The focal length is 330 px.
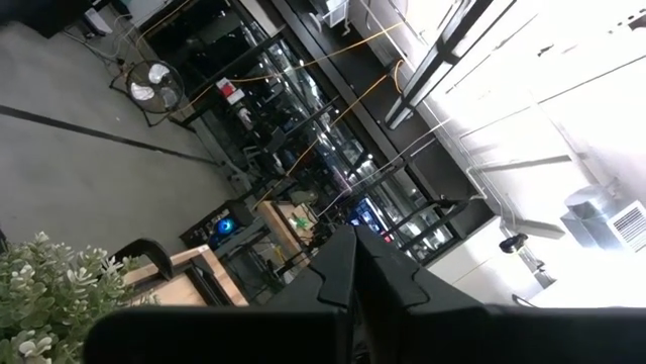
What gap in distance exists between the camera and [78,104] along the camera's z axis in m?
2.857

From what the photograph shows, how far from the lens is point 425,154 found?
14.008ft

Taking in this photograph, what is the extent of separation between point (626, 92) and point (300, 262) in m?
2.185

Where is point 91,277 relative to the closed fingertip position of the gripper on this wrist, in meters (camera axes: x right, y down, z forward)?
(-0.191, 0.052, 0.140)

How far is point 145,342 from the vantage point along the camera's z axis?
0.035 meters

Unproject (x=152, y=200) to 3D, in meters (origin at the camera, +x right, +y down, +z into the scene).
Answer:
(-1.504, 0.138, 2.836)

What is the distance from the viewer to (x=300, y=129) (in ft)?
14.353

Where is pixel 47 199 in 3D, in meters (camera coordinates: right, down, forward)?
(-1.633, 0.087, 1.902)

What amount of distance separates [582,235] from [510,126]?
3.649 feet

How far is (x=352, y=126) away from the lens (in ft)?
14.188

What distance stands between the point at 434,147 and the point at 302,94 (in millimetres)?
1886

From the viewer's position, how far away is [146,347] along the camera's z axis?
35mm

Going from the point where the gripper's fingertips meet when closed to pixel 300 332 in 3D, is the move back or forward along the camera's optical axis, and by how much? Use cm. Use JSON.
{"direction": "back", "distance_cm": 7.5}

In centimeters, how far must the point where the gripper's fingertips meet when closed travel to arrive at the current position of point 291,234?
204.5

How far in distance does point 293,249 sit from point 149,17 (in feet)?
14.166

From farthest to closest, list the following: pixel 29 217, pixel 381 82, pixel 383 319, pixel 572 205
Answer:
pixel 381 82 → pixel 572 205 → pixel 29 217 → pixel 383 319

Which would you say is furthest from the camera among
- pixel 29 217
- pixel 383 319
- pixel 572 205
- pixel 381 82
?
pixel 381 82

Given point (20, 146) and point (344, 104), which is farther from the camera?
point (344, 104)

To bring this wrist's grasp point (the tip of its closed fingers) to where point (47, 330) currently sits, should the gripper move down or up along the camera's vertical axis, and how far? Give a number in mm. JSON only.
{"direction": "down", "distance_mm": 79}

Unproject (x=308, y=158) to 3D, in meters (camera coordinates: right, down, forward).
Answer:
(-0.226, -0.353, 4.349)

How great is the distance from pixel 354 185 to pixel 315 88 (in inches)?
55.41

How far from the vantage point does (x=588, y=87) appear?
6.863 feet

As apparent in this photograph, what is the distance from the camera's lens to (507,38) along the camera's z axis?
2414 millimetres

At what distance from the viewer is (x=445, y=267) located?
3997 mm

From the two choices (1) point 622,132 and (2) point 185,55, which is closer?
(1) point 622,132

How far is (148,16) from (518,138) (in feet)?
16.066

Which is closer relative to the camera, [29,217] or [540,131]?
[29,217]
